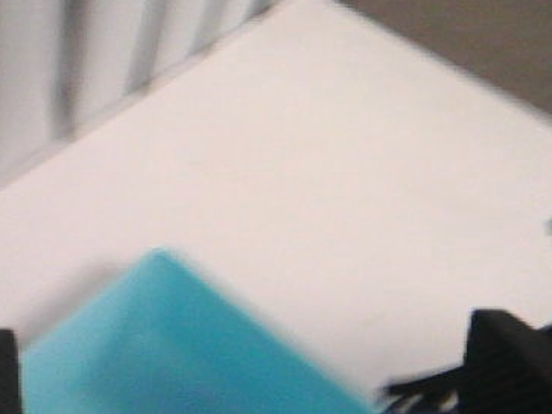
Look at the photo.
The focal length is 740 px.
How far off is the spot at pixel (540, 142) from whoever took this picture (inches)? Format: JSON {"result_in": 37.1}
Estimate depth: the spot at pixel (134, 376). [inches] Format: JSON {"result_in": 23.0}
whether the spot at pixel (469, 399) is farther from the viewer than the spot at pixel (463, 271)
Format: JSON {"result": false}
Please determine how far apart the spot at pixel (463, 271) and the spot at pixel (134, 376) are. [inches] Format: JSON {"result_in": 13.9}
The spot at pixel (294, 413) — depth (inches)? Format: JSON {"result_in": 22.2}
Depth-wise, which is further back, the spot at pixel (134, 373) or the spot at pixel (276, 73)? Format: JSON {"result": "spot at pixel (276, 73)"}
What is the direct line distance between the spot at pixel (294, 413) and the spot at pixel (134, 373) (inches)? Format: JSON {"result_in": 5.0}
